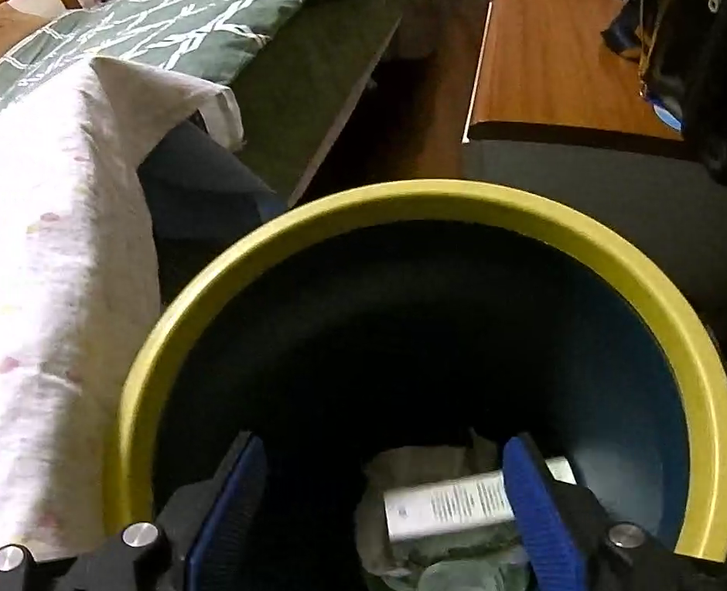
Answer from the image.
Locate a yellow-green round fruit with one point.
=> I can't answer that: there isn't a yellow-green round fruit in the photo.
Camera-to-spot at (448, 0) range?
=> From the lens, the spot at (448, 0) is about 233.6cm away.
